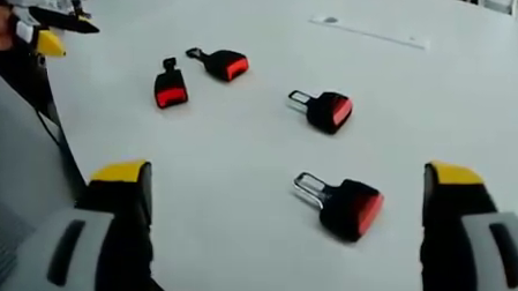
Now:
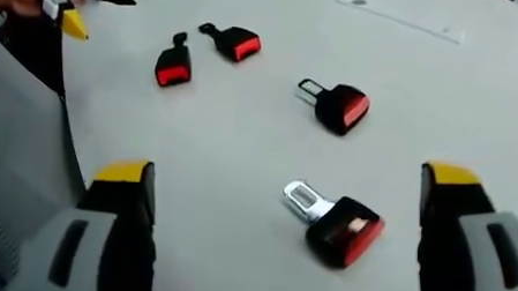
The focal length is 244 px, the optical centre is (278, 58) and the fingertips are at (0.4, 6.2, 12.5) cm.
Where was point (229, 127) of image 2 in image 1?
[230, 138]
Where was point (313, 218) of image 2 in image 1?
[323, 201]
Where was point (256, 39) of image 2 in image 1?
[244, 60]
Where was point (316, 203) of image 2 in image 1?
[323, 189]
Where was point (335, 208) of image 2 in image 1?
[340, 190]
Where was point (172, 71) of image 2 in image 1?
[170, 92]
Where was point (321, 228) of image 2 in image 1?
[331, 208]
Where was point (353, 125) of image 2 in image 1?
[341, 124]
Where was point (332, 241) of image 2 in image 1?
[343, 218]
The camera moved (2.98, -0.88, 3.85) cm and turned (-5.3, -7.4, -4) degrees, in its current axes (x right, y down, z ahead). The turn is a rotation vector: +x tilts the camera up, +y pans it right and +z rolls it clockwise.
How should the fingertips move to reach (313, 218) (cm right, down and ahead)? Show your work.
Same point in image 1: (323, 201)
Lens distortion: too large to triangulate
Depth ~ 16.6 cm
Right of the camera ~ 2.8 cm
Down from the camera ~ 13.1 cm
Offset = (right, down, depth) - fingertips = (2.8, 13.1, 16.6) - (0.4, 6.2, 12.5) = (2.4, 6.9, 4.1) cm
Between the fingers? no
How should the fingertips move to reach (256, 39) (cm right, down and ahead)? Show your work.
Same point in image 1: (244, 60)
Lens distortion: small
With the camera's turn undone = (244, 60) rotated by (5.3, 7.4, 4) degrees = (276, 36)
Disparity in x = 276 - 256 = 20 px
Pixels from centre = 276 - 278 = -2 px
Depth = (focal length * move right - pixels from centre * move ahead) / disparity = (244 * 2.98 - (-2) * 3.85) / 20 = (727.12 - (-7.7)) / 20 = 734.82 / 20 = 36.7 cm
Right of the camera = (x - centre x) * depth / focal length = (256 - 278) * 36.7 / 244 = -3.3 cm
Down from the camera = (y - centre y) * depth / focal length = (39 - 58) * 36.7 / 244 = -2.9 cm
Offset = (right, down, depth) - fingertips = (-3.3, -2.9, 36.7) - (0.4, 6.2, 12.5) = (-3.7, -9.1, 24.2) cm
Between the fingers? no
